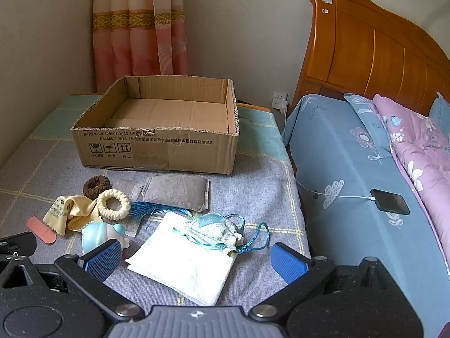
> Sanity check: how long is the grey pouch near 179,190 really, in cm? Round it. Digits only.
9
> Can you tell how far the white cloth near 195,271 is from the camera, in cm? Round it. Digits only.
24
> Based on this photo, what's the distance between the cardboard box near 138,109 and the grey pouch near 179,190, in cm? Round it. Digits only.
26
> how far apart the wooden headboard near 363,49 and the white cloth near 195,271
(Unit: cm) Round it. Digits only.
127
